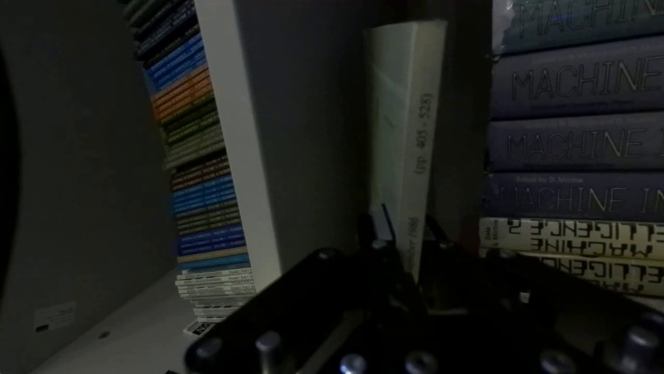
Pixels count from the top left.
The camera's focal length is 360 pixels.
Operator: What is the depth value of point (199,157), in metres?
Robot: 0.401 metres.
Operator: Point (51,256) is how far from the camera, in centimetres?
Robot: About 48.4 centimetres.
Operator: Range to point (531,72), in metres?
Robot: It's 0.233 metres away.
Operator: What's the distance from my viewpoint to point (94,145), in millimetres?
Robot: Estimated at 521 millimetres.
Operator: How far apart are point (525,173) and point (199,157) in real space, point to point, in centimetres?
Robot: The distance is about 32.2 centimetres.
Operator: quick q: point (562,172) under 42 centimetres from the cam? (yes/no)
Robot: Yes
